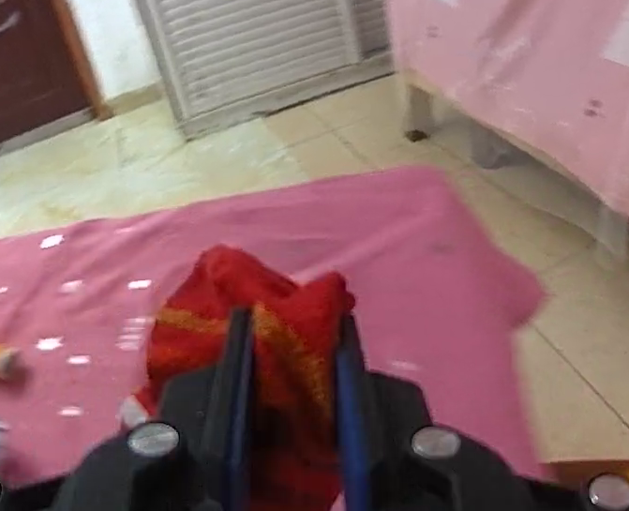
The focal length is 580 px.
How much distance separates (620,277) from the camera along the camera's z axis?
3.939 feet

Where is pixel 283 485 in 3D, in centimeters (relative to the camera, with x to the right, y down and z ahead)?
(-0.6, 4.4, 10.5)

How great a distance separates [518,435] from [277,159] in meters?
1.800

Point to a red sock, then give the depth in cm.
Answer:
(270, 355), 11.1 cm

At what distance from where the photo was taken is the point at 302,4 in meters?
2.057

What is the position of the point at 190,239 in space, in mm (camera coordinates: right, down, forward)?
(-70, -9, 325)

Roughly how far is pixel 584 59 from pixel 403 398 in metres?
1.138

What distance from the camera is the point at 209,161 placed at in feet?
6.689

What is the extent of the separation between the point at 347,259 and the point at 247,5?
6.418 ft

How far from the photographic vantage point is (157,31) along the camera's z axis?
1.922 m

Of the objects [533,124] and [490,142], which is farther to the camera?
[490,142]

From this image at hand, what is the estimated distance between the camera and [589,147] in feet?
3.486

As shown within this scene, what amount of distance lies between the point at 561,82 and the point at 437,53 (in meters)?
0.470

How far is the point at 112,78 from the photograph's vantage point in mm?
2543

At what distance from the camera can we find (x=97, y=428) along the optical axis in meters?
0.230

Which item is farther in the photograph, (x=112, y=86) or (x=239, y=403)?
(x=112, y=86)

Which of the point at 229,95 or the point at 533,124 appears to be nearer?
the point at 533,124

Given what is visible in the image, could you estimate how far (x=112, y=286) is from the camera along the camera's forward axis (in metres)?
0.306
